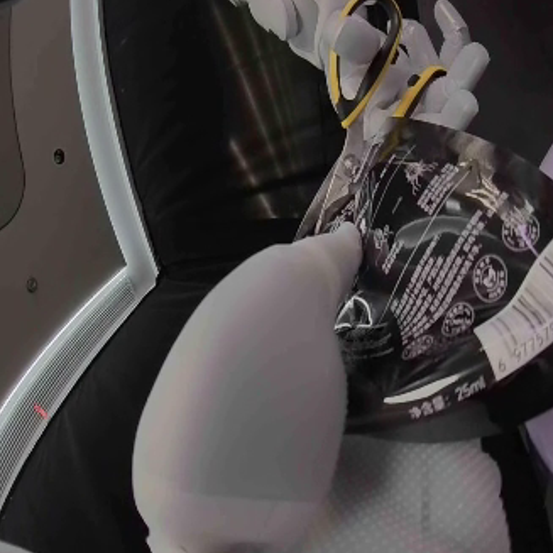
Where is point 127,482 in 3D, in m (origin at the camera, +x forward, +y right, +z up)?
(0.536, -0.492, -0.516)

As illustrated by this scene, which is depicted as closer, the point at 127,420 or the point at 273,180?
the point at 127,420

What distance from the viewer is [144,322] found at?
1199 mm

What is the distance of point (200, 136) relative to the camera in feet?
3.619

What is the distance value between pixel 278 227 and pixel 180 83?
81.5cm

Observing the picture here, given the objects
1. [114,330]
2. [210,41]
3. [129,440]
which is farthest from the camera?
[114,330]

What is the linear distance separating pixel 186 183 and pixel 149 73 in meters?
0.554

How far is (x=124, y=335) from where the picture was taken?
3.761 ft

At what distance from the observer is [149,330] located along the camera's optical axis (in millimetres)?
1128

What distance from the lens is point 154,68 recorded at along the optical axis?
96.2cm

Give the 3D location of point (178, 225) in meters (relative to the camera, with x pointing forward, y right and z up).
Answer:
(1.369, -0.619, 0.257)

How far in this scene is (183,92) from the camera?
3.302 ft

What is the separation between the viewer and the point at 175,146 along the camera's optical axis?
1.156m

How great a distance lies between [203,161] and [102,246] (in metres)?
0.711

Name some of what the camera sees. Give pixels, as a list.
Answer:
- packet (469, 286)

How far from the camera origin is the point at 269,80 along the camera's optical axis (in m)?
0.918

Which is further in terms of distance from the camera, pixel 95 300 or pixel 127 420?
pixel 95 300

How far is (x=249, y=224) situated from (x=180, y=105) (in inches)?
25.43
